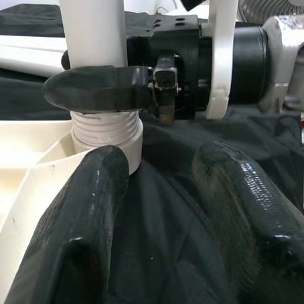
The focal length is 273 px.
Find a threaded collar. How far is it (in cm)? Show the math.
Pixel: (104, 126)
Edge pixels: (72, 129), (138, 128)
Span in pixels = √((138 − 72)² + (129 − 128)²) = 66 px
Physical span ≈ 4.3 cm
Distance = focal length × physical span ÷ span in pixels = 273 × 4.3 ÷ 66 = 17.8 cm
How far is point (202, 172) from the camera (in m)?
0.090
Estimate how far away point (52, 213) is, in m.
0.065
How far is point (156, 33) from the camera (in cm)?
14.5
